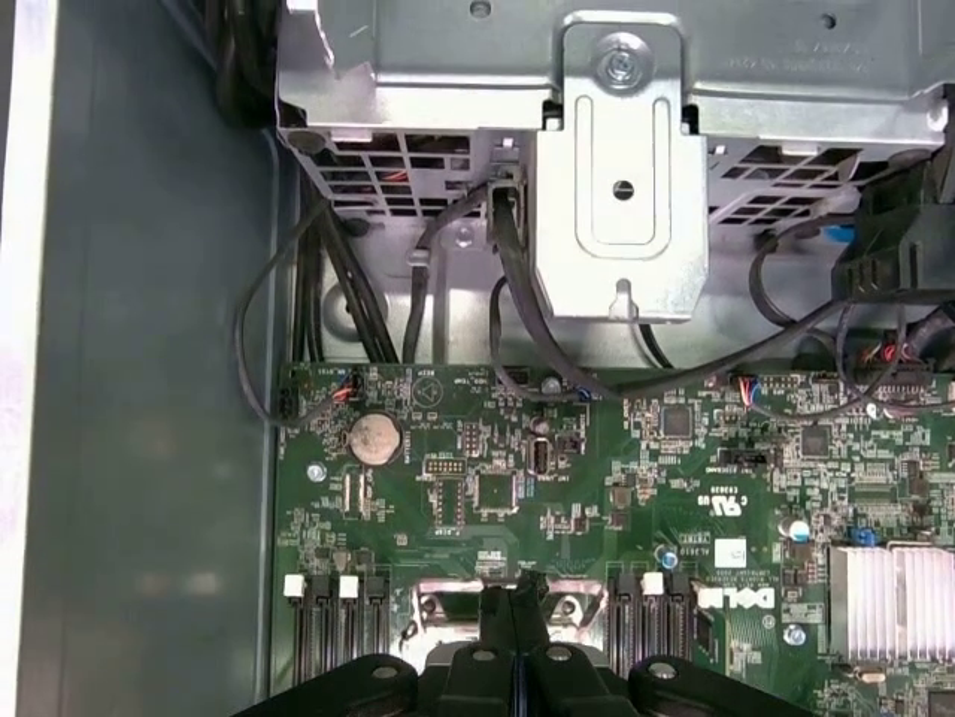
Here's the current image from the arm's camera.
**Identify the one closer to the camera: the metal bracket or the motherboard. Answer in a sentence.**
The metal bracket is the nearer one.

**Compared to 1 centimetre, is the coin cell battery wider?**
Yes.

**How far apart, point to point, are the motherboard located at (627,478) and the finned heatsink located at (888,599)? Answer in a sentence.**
They're about 11.4 centimetres apart.

